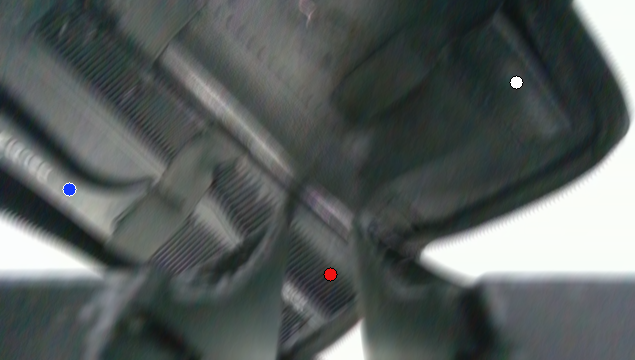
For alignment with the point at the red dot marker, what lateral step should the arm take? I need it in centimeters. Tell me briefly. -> That's 0.5 centimeters right.
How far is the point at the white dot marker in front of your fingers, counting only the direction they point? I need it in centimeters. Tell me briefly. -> Still 2.0 centimeters.
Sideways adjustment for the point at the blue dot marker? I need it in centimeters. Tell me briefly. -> Approximately 10.3 centimeters left.
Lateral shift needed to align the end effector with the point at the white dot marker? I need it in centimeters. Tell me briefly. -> It comes to 7.2 centimeters right.
